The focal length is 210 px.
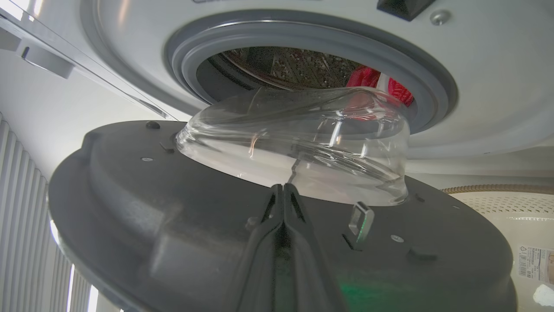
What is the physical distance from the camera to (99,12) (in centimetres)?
16.8
